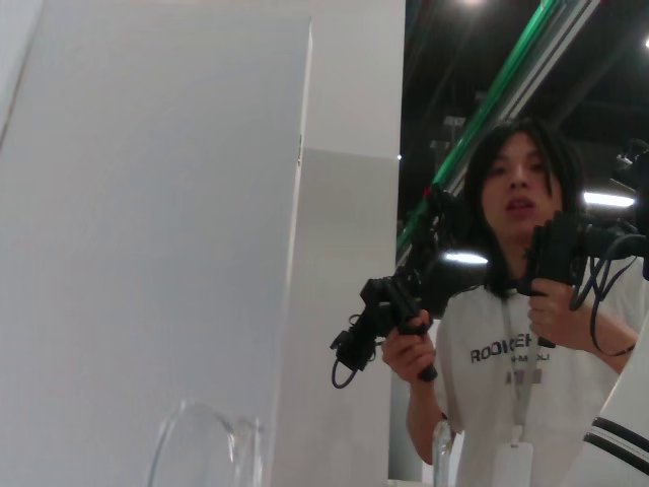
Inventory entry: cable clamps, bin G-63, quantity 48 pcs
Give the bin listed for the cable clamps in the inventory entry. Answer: The cable clamps are listed in bin G-63.
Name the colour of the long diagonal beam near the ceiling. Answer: Green.
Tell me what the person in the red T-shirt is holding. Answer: The T-shirt is white, not red, and the person wearing it is holding black handheld devices with cables.
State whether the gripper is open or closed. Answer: It looks open.
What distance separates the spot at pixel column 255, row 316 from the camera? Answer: 75.5 centimetres
